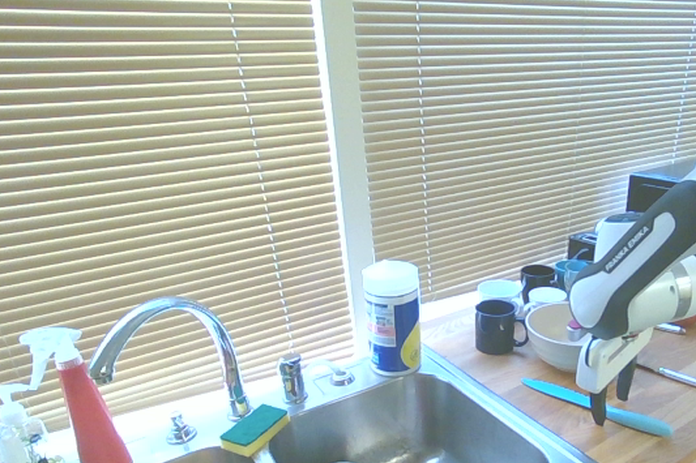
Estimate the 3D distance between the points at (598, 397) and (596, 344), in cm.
10.8
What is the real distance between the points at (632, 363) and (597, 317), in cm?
28.6
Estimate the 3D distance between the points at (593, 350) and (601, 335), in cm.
11.0
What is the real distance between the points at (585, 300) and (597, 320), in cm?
2.8
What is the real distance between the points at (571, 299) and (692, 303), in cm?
14.8
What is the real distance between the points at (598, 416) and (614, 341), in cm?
14.8
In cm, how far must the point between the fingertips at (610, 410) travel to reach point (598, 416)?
5.4
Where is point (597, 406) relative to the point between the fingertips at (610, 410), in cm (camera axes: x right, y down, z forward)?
-4.2, -1.7, -5.3
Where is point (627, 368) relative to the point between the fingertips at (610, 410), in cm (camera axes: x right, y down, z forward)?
2.6, -7.3, -0.9
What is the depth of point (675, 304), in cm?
65.0
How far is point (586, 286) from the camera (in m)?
0.651
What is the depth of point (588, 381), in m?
0.775
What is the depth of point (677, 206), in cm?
51.6
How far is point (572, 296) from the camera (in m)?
0.678
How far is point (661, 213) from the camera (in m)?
0.535
